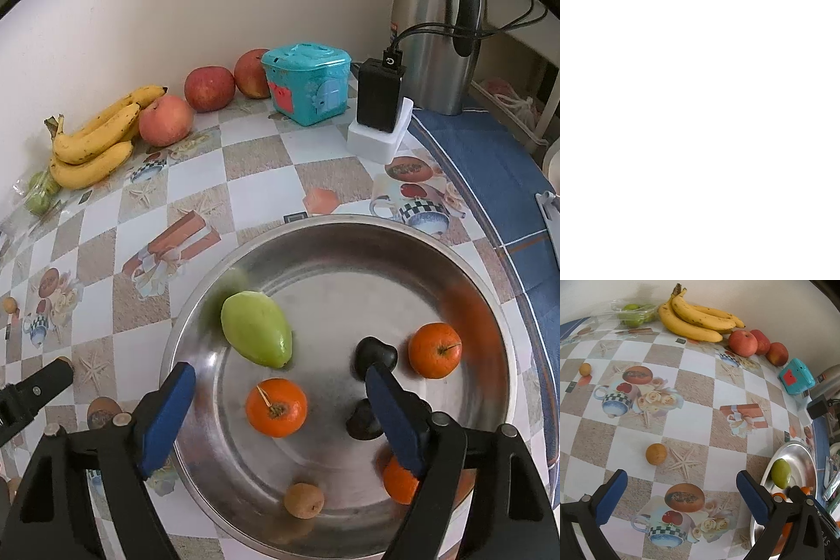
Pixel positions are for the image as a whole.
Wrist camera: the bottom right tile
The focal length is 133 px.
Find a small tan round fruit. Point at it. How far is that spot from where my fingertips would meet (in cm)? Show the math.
Where the fingertips would meet: at (680, 466), depth ~ 13.1 cm
Small tan round fruit: at (656, 454), depth ~ 14.3 cm
Forward = object depth - fingertip depth = 14.3 - 13.1 = 1.2 cm
Right of the fingertips ~ -2.7 cm
Down from the fingertips ~ -1.0 cm
Distance = sqrt(forward**2 + right**2 + down**2) = sqrt(1.2**2 + (-2.7)**2 + (-1.0)**2) = 3.1 cm
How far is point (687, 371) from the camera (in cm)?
21.1
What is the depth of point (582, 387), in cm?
17.4
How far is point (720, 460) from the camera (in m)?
0.176
